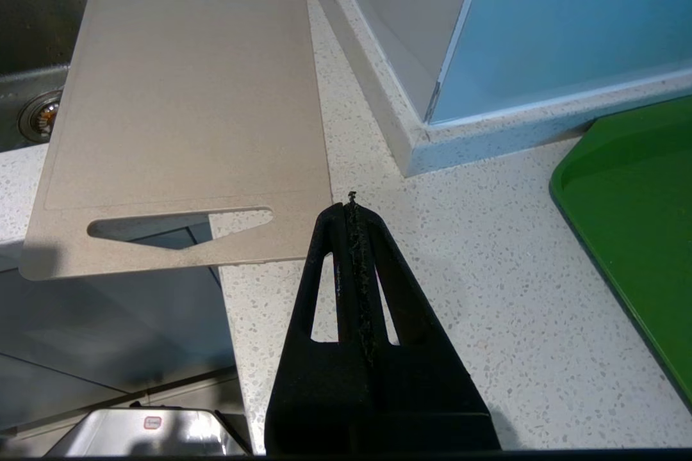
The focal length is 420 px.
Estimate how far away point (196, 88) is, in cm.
39.5
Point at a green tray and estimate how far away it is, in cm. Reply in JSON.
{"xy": [646, 237], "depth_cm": 32.7}
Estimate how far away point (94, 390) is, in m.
0.831
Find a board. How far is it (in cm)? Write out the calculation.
Location: (185, 128)
Endpoints: (51, 141), (322, 120)
Size in pixels = √((322 − 51)² + (141 − 120)²) = 272 px
True size ≈ 24.5 cm
Distance from the camera = focal length × true size / size in pixels = 420 × 24.5 / 272 = 37.8 cm
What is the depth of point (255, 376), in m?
0.283
